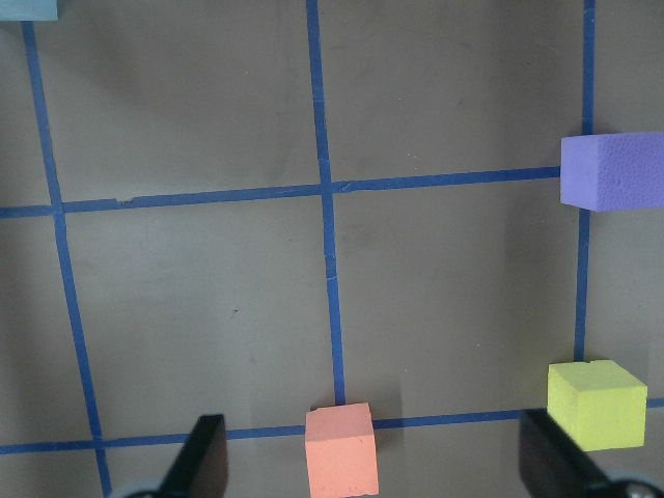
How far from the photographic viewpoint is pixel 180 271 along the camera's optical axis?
45.1 cm

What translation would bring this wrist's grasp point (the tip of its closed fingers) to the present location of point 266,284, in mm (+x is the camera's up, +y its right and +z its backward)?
(24, -76, -294)

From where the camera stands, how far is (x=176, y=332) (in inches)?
18.20

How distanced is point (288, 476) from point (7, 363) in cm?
29.8

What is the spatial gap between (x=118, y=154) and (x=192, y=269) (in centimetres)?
12.1

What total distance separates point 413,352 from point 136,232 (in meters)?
0.285

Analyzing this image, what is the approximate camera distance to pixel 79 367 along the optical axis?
468 millimetres

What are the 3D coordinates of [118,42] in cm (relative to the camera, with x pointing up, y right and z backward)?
(17.7, -18.4, -41.1)

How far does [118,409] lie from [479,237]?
38.9 centimetres

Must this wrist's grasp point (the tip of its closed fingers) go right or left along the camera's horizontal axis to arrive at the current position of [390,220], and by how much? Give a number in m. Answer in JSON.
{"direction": "right", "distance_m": 0.040}

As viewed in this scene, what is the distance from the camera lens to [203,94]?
1.379 feet

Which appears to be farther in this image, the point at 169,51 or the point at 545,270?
the point at 545,270

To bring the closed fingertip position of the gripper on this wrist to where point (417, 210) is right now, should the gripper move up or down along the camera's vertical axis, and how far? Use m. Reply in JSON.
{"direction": "up", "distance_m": 0.093}

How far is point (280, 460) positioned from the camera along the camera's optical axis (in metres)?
0.491

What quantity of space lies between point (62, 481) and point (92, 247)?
0.824 ft

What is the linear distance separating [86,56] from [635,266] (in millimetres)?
532

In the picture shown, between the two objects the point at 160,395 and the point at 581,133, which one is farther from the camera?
the point at 160,395

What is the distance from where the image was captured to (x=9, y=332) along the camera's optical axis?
1.507 feet

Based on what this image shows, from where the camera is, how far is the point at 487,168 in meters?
0.437

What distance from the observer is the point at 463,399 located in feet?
1.579

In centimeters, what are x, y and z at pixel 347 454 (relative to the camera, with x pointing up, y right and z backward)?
(-18.1, 1.1, -42.3)

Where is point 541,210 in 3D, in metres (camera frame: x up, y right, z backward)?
(0.036, 0.191, -0.445)

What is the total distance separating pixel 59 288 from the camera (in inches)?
17.79

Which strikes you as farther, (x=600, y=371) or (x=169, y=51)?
(x=600, y=371)

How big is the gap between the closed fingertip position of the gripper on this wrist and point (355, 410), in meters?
0.323
